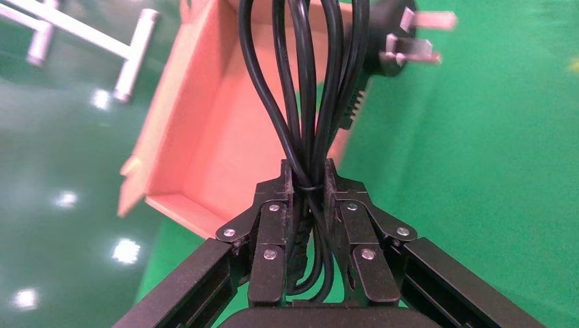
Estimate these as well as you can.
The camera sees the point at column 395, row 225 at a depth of 4 in.
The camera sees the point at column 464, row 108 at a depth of 10 in.
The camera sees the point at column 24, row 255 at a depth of 20 in.
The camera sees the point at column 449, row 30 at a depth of 11 in.
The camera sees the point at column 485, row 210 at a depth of 10 in.
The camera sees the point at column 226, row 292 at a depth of 4 in.
